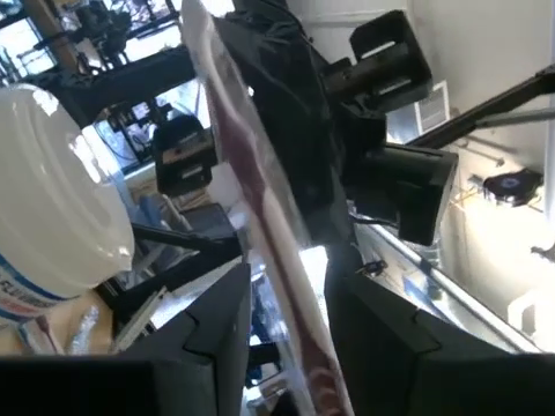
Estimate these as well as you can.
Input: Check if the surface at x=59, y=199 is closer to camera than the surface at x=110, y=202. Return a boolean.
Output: True
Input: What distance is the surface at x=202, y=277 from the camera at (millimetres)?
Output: 718 millimetres
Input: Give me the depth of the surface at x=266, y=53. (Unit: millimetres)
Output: 209 millimetres
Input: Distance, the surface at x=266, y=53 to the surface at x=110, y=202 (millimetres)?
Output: 119 millimetres
